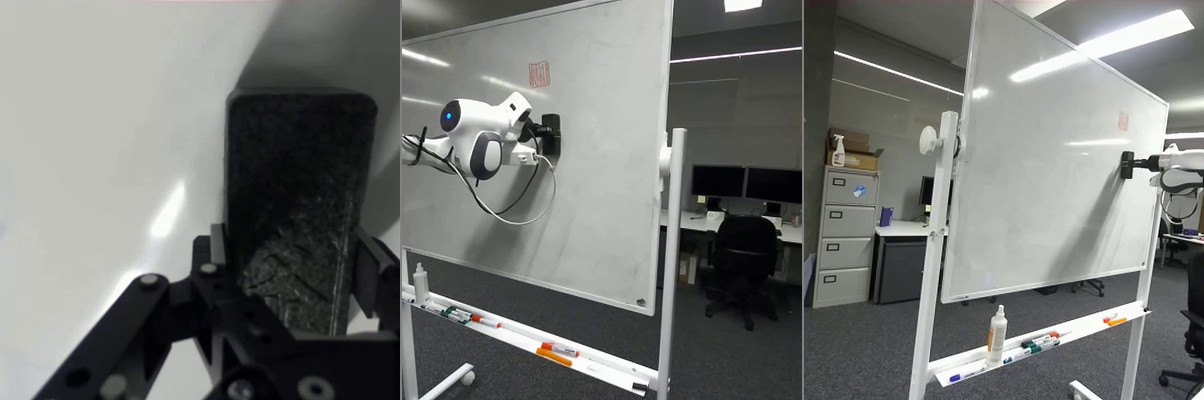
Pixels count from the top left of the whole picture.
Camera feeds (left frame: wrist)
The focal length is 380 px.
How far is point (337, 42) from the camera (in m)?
0.15
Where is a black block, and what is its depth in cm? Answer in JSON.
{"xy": [297, 183], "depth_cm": 13.8}
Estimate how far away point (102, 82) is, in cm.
15.9
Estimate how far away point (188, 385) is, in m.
0.22
